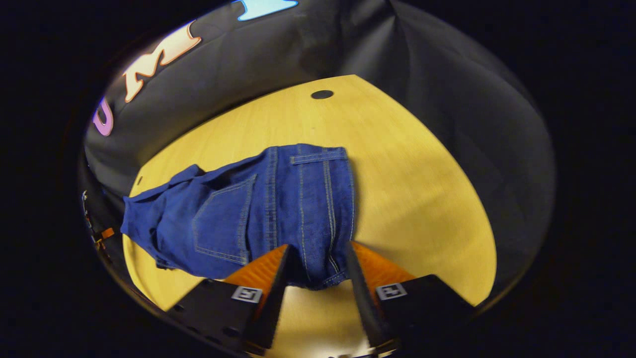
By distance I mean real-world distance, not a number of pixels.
So how far is point (369, 72) from point (305, 76)? Round it. Tell me briefly. distance from point (369, 72) to point (305, 76) is roughly 21 cm
Is the distance from the camera to the table at (422, 189) greater than the distance to point (305, 76)? Reply YES or NO. NO
Now determine: the jeans at (303, 199) or the waistband at (323, 278), which is farther from the camera? Use a full sentence. Comparing the waistband at (323, 278) and the jeans at (303, 199), the more distant object is the jeans.
how much further back is point (369, 72) compared to point (356, 156)
Round it. Use a full sentence. Taking point (356, 156) as the reference, point (369, 72) is farther away by 18 cm.
what is distance of point (281, 160) to the camera
Round it. Use a full sentence. From where the picture was taken, point (281, 160) is about 18 cm away.
how far behind point (272, 229), depth-wise, is point (292, 71)? Round it. Use a full sentence. From the camera, point (292, 71) is more distant than point (272, 229) by 21 cm.
Less than 28 cm from the camera: is that where point (402, 237) is? Reply YES or NO. YES
